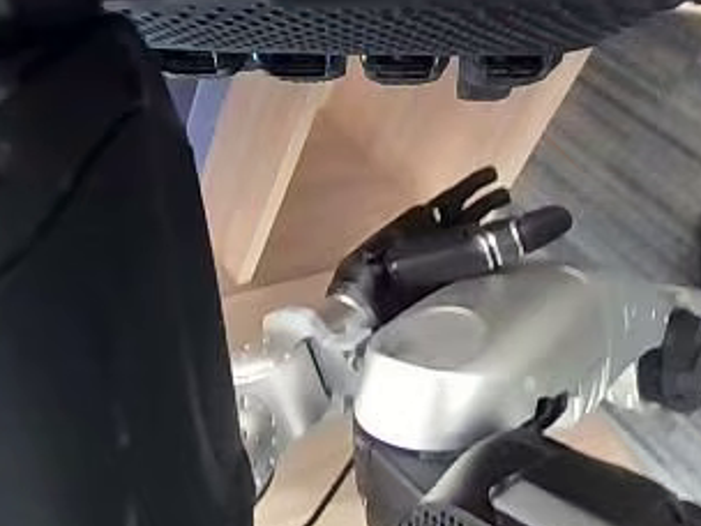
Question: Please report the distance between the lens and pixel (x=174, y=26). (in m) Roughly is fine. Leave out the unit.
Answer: 0.07

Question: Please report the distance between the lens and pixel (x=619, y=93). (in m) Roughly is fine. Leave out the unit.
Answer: 0.87

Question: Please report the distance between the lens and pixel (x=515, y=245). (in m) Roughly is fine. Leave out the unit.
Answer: 0.47

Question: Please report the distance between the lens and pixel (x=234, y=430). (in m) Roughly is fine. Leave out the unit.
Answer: 0.08

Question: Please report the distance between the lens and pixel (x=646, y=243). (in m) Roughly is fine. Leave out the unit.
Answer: 0.88

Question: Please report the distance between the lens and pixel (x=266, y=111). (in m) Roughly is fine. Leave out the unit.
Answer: 0.70

